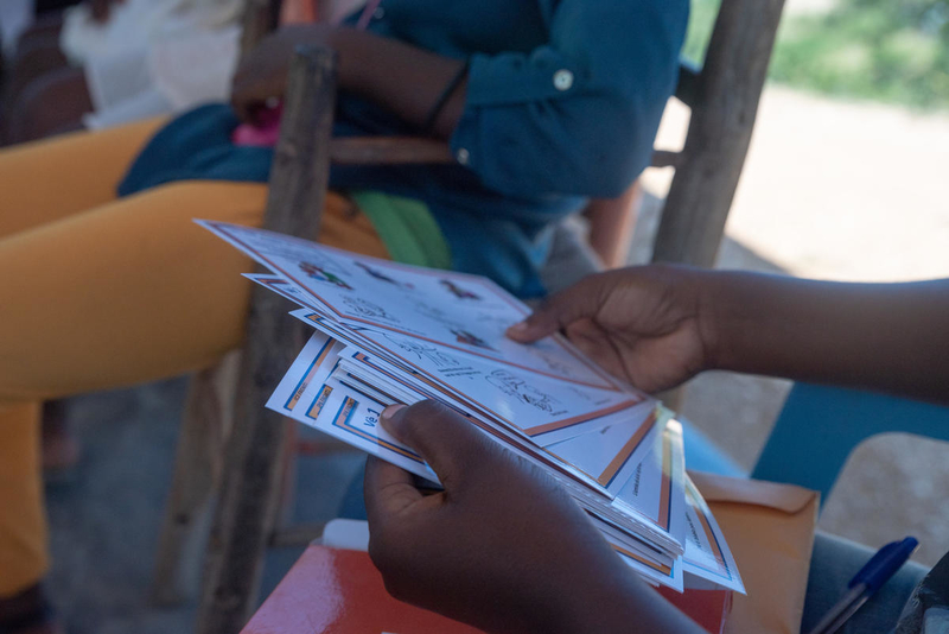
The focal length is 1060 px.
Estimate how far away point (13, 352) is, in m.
0.578
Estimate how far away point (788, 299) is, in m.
0.541
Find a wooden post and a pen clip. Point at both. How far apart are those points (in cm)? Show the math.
Wooden post: at (195, 480), depth ≈ 88.5 cm
Pen clip: at (884, 564), depth ≈ 45.2 cm
Offset across the image ≈ 41.0 cm
Depth offset = 88.5 - 45.2 = 43.3 cm
Total distance = sqrt(offset across the image^2 + depth offset^2) = sqrt(41.0^2 + 43.3^2) = 59.6 cm
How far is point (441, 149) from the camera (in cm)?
65.7
